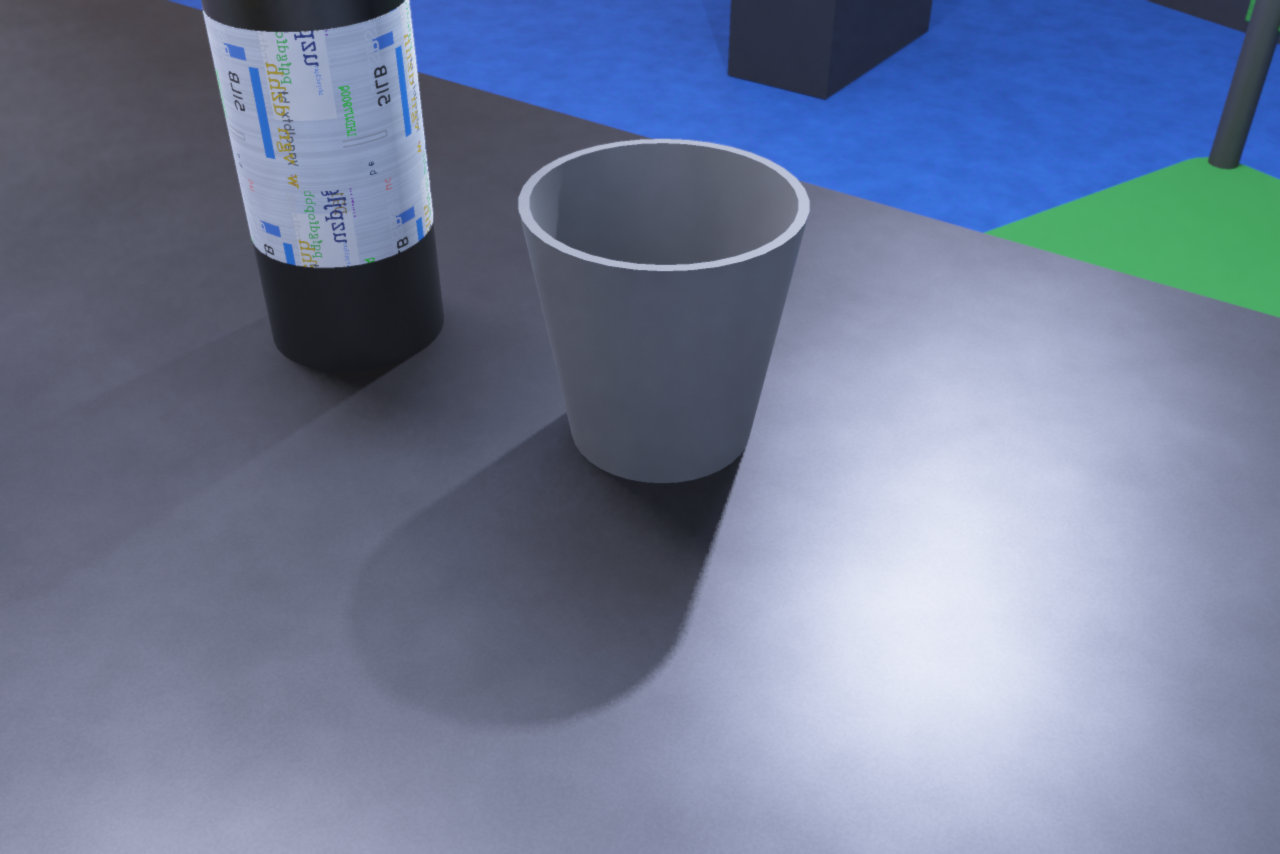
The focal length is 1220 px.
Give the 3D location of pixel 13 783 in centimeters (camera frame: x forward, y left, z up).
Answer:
(27.9, 14.3, -8.1)

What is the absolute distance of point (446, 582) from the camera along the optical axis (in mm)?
331

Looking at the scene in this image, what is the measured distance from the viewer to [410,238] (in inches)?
15.64

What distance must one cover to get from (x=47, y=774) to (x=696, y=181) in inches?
9.32

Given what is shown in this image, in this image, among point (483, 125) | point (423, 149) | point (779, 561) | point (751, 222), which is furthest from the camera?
point (483, 125)

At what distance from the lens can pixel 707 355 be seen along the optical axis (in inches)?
13.01

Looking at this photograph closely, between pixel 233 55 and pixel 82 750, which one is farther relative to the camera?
pixel 233 55

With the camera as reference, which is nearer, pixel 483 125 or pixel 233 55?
pixel 233 55

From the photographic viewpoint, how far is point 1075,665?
12.09 inches

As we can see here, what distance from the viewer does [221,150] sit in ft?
1.818

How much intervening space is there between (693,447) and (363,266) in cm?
12.3

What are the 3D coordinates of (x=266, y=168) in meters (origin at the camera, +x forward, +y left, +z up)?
(0.371, 0.113, 0.078)

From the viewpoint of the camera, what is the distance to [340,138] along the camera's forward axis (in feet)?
1.193

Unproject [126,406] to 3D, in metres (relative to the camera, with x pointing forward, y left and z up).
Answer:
(0.396, 0.166, 0.007)

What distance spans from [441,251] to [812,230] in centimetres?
14.8

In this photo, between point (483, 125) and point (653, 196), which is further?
point (483, 125)

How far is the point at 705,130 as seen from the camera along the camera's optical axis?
7.820 ft

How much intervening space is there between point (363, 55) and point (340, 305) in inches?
3.23

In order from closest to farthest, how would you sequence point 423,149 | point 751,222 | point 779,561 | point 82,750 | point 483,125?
point 82,750
point 779,561
point 751,222
point 423,149
point 483,125

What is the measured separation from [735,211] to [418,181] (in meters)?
0.103

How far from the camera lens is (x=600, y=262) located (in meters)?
0.311

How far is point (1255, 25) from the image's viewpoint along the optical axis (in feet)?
3.612

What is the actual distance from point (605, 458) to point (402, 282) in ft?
0.315
